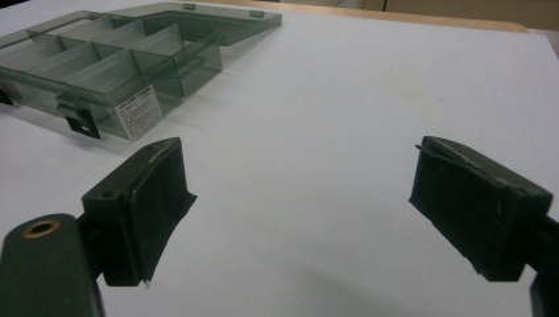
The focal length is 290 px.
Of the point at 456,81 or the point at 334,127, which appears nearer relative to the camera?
the point at 334,127

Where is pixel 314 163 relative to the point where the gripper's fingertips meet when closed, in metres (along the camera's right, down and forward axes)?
(0.015, -0.003, 0.081)

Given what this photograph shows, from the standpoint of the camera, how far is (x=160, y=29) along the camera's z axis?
297mm

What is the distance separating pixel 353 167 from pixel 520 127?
129mm

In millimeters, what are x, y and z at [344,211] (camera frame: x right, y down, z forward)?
(37, 31, 163)

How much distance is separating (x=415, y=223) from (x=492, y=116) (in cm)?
12.7

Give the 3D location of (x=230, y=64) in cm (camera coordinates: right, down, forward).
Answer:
(-5.3, -10.1, 30.7)

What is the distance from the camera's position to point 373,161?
19.0 centimetres

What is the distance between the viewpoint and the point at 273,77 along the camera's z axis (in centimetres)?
28.1

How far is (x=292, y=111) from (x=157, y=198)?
0.171m

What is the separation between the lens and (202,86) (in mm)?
274

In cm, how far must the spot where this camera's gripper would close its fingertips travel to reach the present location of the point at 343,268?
5.9

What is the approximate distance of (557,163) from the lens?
0.179 meters

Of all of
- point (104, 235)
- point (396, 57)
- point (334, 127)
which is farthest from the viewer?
point (396, 57)

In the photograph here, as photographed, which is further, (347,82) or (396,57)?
(396,57)

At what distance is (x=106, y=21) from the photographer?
0.314 meters

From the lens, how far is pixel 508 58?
280mm

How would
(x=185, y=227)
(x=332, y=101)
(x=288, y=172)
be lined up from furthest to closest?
(x=332, y=101)
(x=288, y=172)
(x=185, y=227)

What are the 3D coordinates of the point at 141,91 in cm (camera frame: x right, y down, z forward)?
(-10.0, -4.8, 20.7)

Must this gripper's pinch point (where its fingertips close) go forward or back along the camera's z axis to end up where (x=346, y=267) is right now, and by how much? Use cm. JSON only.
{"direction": "forward", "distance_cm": 2.7}

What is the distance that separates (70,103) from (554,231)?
25.1 cm

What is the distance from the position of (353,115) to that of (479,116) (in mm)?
94

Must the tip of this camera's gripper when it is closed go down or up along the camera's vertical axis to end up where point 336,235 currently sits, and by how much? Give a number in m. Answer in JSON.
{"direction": "down", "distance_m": 0.035}

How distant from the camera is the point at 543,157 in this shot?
18.3cm

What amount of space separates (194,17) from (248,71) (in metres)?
0.196

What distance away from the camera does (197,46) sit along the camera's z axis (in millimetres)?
248
